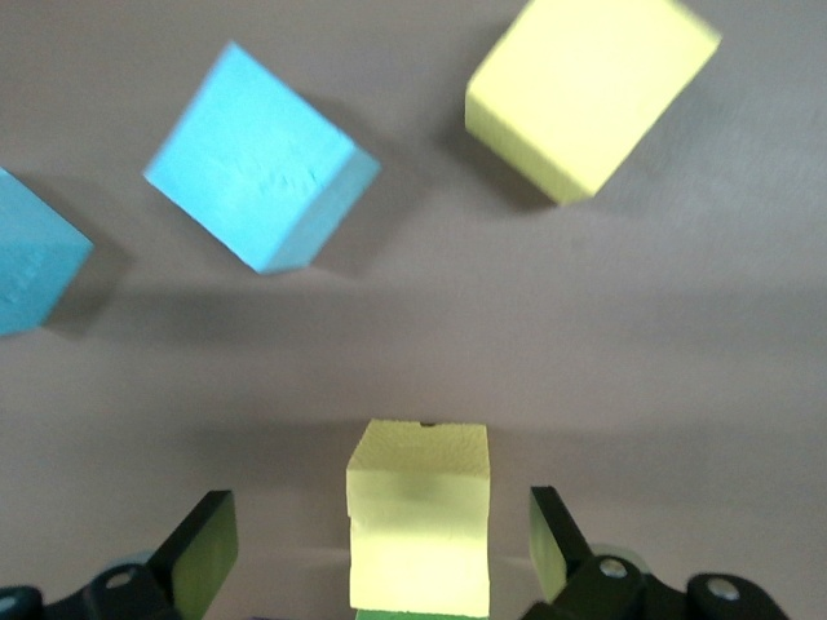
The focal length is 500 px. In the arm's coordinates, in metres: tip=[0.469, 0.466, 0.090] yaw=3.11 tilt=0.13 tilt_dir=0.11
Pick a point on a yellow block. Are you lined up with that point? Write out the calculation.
Yellow block: pixel (420, 509)
Going straight down, the gripper lands at: (417, 404)
Offset right in the image ≈ 0.009 m
Offset up in the image ≈ -0.024 m
Image right, in the arm's axes = (cos(yaw), sin(yaw)) = (cos(3.11), sin(3.11)) = (-1.000, 0.032)
Image up, in the arm's axes = (-sin(yaw), cos(yaw)) = (-0.032, -1.000)
Move = offset right × image right + offset up × image up = 0.009 × (-1.000, 0.032) + (-0.024) × (-0.032, -1.000) = (-0.008, 0.024) m
New position = tip + move = (0.469, 0.466) + (-0.008, 0.024) = (0.461, 0.490) m
Distance to move = √((-0.008)² + 0.024²) = 0.025 m
Lined up (within 0.02 m)? 0.025 ≥ 0.02, so no
